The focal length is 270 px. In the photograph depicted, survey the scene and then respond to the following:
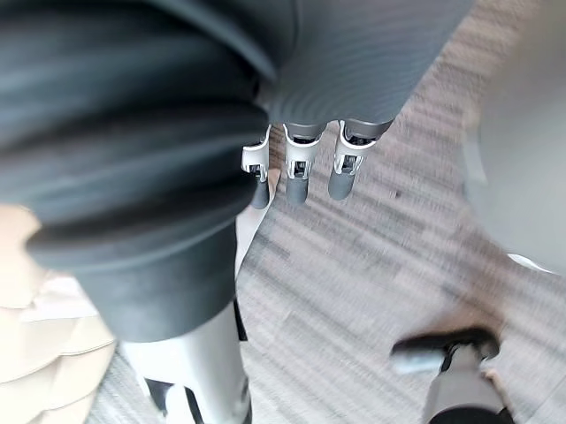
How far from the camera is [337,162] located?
15.6 centimetres

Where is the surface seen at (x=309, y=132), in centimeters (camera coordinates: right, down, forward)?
(1.7, -4.6, 13.2)

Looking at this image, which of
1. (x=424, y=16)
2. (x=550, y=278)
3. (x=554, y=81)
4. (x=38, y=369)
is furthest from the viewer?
(x=38, y=369)

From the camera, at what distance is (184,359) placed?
6.5 cm

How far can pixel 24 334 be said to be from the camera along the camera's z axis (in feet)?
1.700

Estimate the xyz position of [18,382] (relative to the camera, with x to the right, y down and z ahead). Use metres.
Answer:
(-0.569, 0.350, 0.570)

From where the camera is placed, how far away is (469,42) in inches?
19.40

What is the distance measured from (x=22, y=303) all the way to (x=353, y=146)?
25.04 inches

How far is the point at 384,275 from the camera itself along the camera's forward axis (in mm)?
575

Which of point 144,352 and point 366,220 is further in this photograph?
point 366,220

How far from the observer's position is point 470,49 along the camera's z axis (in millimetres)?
492

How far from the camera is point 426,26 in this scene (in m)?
0.063

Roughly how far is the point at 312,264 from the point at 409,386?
12.72 inches

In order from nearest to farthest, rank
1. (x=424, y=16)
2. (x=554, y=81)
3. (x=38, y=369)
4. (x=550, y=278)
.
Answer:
(x=424, y=16)
(x=554, y=81)
(x=550, y=278)
(x=38, y=369)

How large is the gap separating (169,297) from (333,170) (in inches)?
5.09

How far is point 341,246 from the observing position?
607 millimetres

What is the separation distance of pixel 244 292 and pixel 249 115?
690mm

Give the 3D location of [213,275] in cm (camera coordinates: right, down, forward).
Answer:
(-1.5, 1.3, 6.5)

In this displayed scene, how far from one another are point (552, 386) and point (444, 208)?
37.6 centimetres

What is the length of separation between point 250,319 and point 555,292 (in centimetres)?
62.9

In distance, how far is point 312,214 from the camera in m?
0.628

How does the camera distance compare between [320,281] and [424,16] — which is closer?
[424,16]

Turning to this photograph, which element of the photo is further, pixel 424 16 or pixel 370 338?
pixel 370 338
